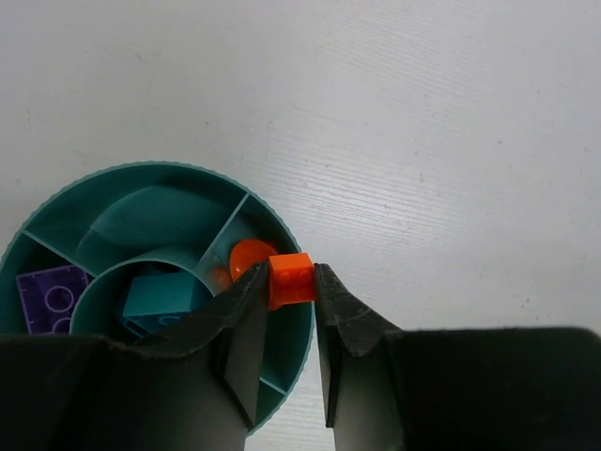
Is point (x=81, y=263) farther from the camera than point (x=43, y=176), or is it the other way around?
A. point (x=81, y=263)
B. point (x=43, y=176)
B.

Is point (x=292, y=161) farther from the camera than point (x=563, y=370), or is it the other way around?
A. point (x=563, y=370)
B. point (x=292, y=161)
B.

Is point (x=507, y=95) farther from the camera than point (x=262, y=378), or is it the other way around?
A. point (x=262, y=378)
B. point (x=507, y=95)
B.

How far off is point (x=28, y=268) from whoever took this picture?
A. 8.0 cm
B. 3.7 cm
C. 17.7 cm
C.

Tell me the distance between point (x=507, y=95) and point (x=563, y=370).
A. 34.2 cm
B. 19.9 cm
A.

